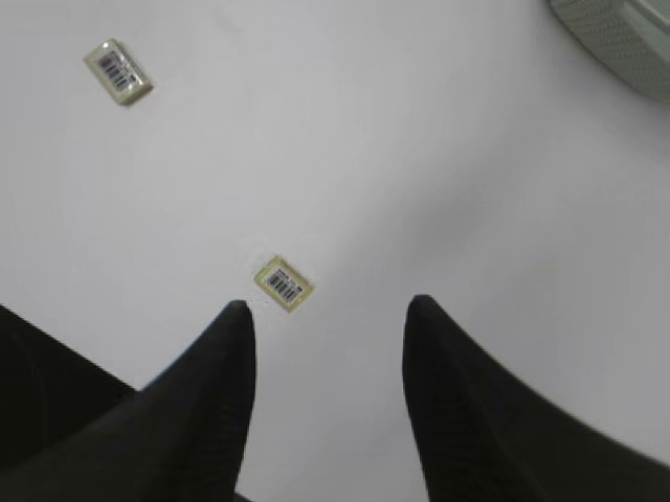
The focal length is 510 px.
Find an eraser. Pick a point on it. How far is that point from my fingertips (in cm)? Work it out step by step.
Where the fingertips would meet: at (332, 339), depth ≈ 12.1 cm
Eraser: at (283, 282), depth ≈ 32.3 cm
Forward = object depth - fingertip depth = 32.3 - 12.1 = 20.2 cm
Right of the fingertips ≈ -3.3 cm
Down from the fingertips ≈ 0.7 cm
Straight-line distance = √(forward² + right² + down²) = √(20.2² + (-3.3)² + 0.7²) = 20.5 cm
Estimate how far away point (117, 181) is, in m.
0.32
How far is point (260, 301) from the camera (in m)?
0.34
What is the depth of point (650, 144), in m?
0.33
